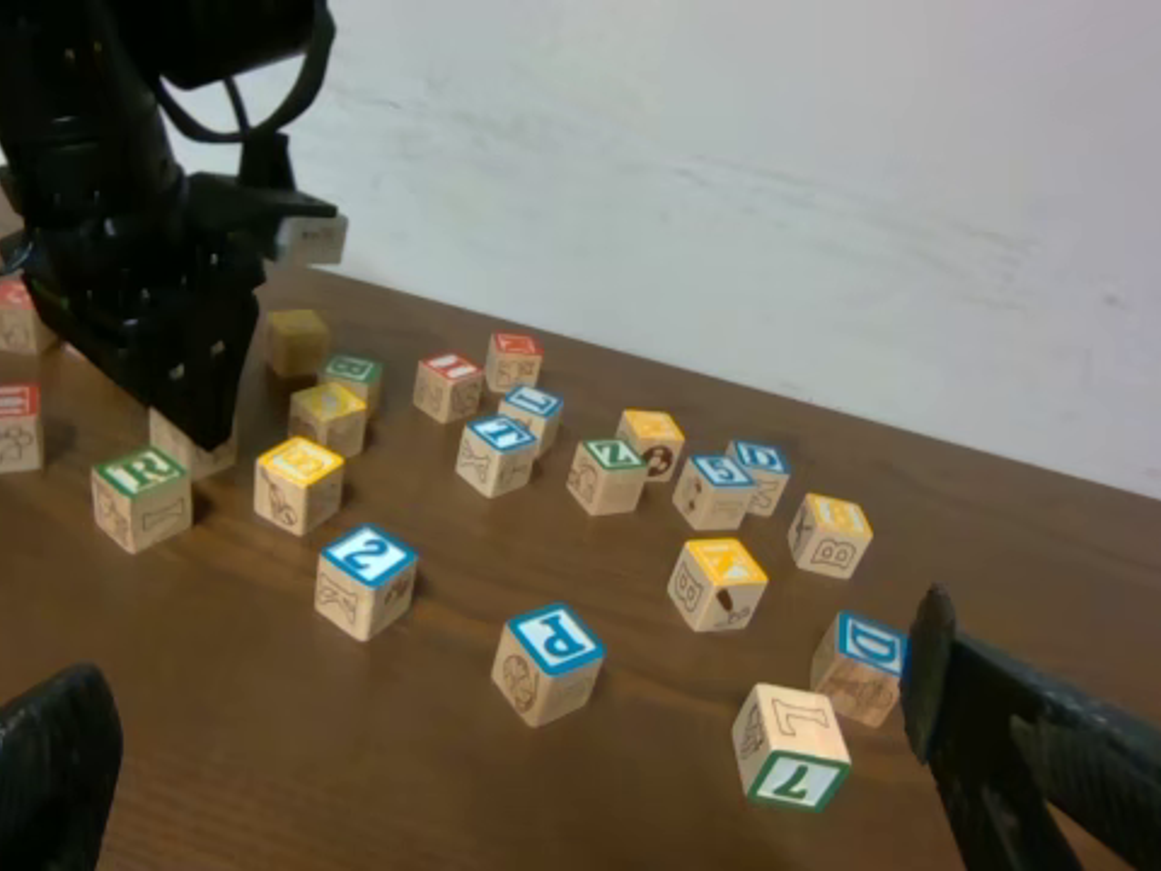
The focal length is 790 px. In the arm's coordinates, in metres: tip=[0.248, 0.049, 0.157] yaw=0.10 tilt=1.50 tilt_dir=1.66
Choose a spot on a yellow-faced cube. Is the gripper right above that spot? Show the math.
Yellow-faced cube: pixel (830, 528)
Where the gripper would land: below the picture
Error right in the picture ≈ 0.199 m
Error up in the picture ≈ 0.268 m
Picture right, in the arm's axes = (cos(yaw), sin(yaw)) = (cos(0.10), sin(0.10)) = (0.995, 0.100)
Picture up, in the arm's axes = (-sin(yaw), cos(yaw)) = (-0.100, 0.995)
Move = error right × picture right + error up × picture up = 0.199 × (0.995, 0.100) + 0.268 × (-0.100, 0.995) = (0.171, 0.287) m
New position = tip + move = (0.248, 0.049) + (0.171, 0.287) = (0.419, 0.336) m
Distance to move = √(0.171² + 0.287²) = 0.334 m
Lined up (within 0.02 m)? 0.334 ≥ 0.02, so no
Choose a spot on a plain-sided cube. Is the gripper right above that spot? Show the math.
Plain-sided cube: pixel (787, 741)
Where the gripper would land: below the picture
Error right in the picture ≈ 0.130 m
Error up in the picture ≈ 0.127 m
Picture right, in the arm's axes = (cos(yaw), sin(yaw)) = (cos(0.10), sin(0.10)) = (0.995, 0.100)
Picture up, in the arm's axes = (-sin(yaw), cos(yaw)) = (-0.100, 0.995)
Move = error right × picture right + error up × picture up = 0.130 × (0.995, 0.100) + 0.127 × (-0.100, 0.995) = (0.117, 0.139) m
New position = tip + move = (0.248, 0.049) + (0.117, 0.139) = (0.365, 0.188) m
Distance to move = √(0.117² + 0.139²) = 0.182 m
Lined up (within 0.02 m)? 0.182 ≥ 0.02, so no
